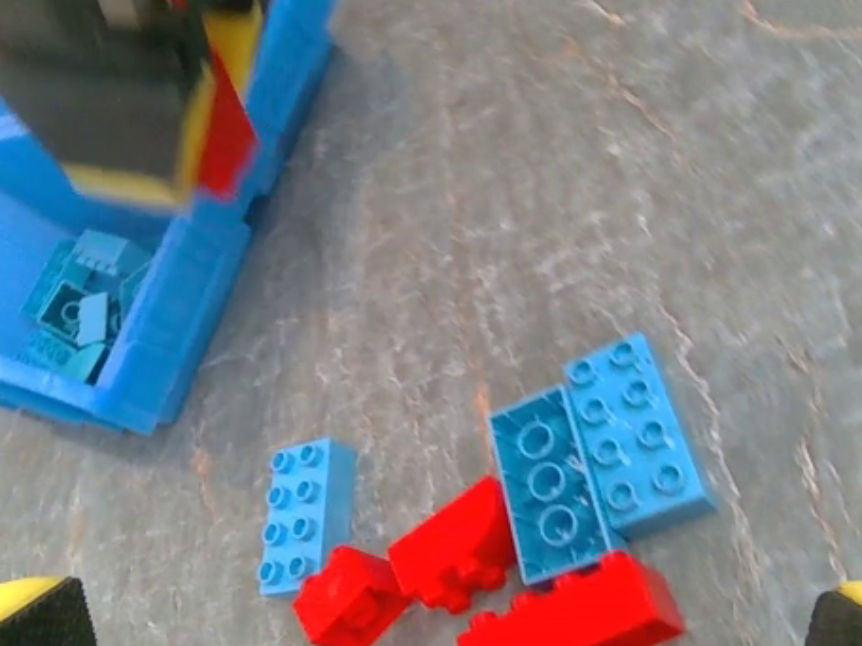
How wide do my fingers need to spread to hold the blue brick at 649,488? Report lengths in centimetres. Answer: 3.3 cm
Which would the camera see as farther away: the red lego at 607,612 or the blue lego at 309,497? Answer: The blue lego
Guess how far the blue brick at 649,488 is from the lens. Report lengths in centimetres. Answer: 23.6 cm
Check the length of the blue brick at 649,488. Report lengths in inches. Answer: 2.6 in
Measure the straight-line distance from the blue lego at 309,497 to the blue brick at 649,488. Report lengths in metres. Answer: 0.142 m
